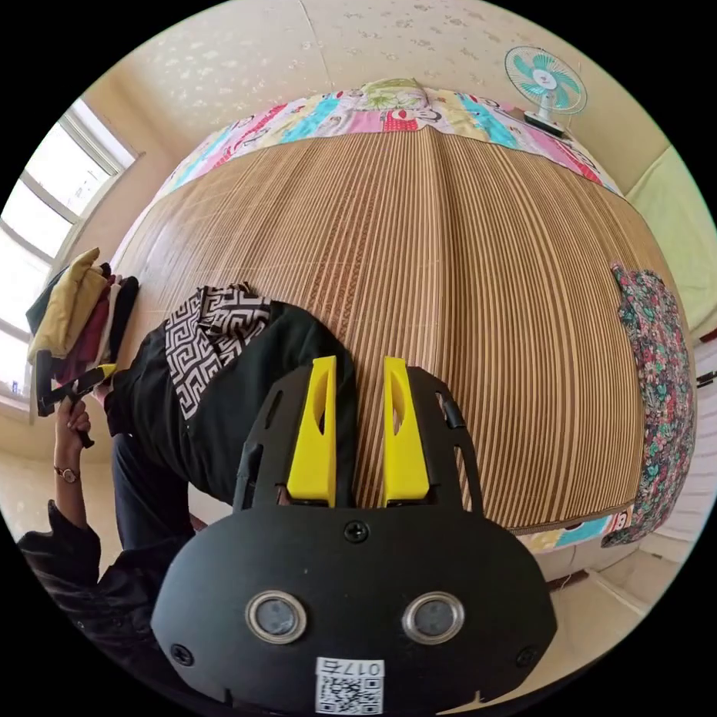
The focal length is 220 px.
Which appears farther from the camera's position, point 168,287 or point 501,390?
point 168,287

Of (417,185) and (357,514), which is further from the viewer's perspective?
(417,185)

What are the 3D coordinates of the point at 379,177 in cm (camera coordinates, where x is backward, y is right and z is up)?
(-33.0, 4.0, 34.5)

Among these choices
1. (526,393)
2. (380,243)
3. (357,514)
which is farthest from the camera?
(380,243)

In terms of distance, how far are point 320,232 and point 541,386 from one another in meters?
0.38

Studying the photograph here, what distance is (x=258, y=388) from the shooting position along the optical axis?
226mm

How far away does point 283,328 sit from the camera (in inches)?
9.43

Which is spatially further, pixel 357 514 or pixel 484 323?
pixel 484 323

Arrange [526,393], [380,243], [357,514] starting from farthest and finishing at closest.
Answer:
[380,243] → [526,393] → [357,514]

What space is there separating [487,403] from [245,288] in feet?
1.19

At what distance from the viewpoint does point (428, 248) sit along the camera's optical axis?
26.7 cm

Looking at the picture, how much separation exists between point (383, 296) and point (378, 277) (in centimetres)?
2.9

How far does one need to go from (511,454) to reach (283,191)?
59.0 cm

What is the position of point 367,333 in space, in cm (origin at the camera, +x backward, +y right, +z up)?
(-25.3, 1.1, 3.0)

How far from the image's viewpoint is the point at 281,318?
0.24m

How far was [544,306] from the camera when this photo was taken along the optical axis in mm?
224

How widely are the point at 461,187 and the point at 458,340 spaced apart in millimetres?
303

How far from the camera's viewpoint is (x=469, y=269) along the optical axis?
253 millimetres

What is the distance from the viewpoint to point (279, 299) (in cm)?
28.8

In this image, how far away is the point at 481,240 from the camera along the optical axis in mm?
260

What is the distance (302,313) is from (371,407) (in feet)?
0.44

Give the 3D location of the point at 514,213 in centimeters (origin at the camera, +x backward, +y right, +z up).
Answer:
(-26.7, 26.9, 25.2)

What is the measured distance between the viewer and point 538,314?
222 millimetres
